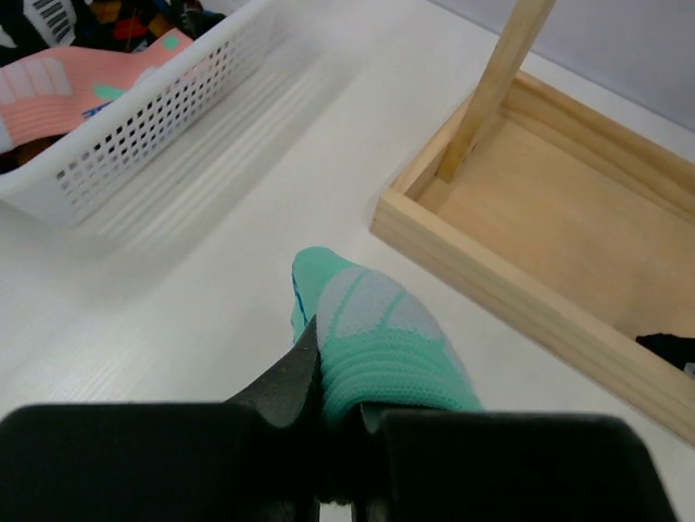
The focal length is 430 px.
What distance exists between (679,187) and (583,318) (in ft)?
0.72

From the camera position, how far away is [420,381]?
0.285 feet

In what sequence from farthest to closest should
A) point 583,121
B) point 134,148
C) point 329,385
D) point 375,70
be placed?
point 375,70 > point 583,121 > point 134,148 > point 329,385

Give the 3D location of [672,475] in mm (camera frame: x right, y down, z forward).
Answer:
(240, 156, 311)

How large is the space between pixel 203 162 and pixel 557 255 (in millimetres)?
340

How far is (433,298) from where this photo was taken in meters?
0.36

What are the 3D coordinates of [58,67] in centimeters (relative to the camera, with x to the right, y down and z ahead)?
(-24.7, -16.7, 35.8)

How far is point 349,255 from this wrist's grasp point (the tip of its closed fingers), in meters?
0.22

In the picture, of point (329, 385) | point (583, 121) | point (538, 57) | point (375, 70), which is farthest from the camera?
point (538, 57)

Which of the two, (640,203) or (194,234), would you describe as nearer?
(194,234)

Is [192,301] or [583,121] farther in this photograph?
[583,121]

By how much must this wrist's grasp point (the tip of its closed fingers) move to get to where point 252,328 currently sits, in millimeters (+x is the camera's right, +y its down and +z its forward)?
(-69, 29, 178)

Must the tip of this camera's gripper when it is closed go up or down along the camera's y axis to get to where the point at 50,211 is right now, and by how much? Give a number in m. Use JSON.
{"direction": "up", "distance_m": 0.058}

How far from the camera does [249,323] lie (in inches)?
12.97

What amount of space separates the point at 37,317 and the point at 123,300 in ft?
0.20

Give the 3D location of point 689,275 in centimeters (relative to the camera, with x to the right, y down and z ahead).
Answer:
(32.3, 1.0, 39.8)

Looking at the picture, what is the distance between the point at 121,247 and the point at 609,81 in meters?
0.61

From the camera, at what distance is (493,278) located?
1.069ft

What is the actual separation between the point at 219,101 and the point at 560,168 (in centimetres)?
36.1

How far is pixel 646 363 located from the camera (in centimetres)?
29.6

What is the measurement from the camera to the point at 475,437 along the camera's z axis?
0.108 feet

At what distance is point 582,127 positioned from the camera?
0.43m

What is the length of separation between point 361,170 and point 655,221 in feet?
0.99

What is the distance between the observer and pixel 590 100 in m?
0.51

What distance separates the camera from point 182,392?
300mm

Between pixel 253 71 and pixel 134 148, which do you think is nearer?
pixel 134 148

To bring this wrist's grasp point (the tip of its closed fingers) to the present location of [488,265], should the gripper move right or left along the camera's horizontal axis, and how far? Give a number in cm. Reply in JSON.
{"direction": "right", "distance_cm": 11.0}
